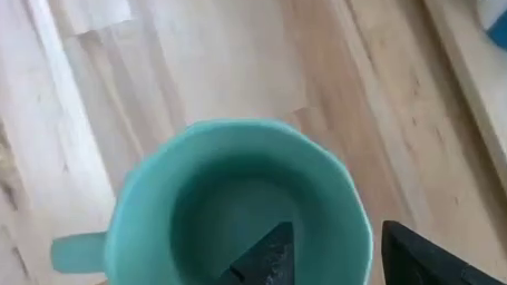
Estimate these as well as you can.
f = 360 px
Query: Quick one: lateral offset from the jaws to the teal mug at (240, 178)? Give it in cm. Just the number. Count right as positive.
Result: -3.9
Query: To center the gripper on the handle at (79, 248), go left or right?
Result: left
Query: How far is it, along the gripper's heading, from the fingertips to the teal mug at (240, 178)? Give it in cm. Just the number.
Result: 4.5
Query: Vertically, in the tool's frame, how far is it from the tool tip's line to the handle at (79, 248)? Give it in cm. Just the number. Use signs: + is down.
Result: 1.4
Query: i need the depth for the handle at (79, 248)
Give it in cm. Just the number.
Result: 12.9
